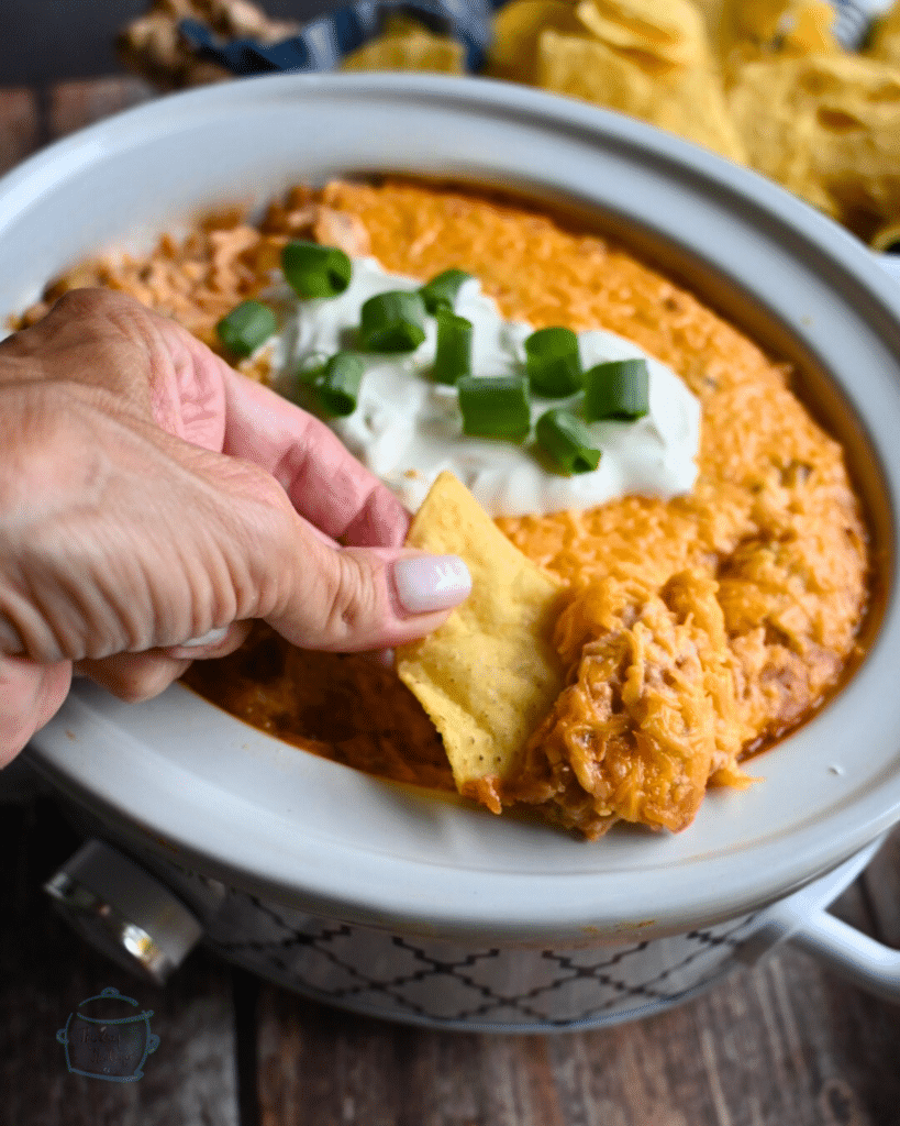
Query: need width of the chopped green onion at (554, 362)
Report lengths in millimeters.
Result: About 12 millimeters.
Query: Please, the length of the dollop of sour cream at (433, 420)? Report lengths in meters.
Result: About 0.097 meters.
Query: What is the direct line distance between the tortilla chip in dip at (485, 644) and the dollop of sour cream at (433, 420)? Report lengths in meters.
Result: About 0.066 meters.
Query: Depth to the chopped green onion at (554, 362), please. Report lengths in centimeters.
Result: About 38.9 centimeters.
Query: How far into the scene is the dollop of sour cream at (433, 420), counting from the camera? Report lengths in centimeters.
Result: About 38.9 centimeters.
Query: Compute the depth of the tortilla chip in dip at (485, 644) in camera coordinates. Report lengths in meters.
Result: About 0.345 meters.
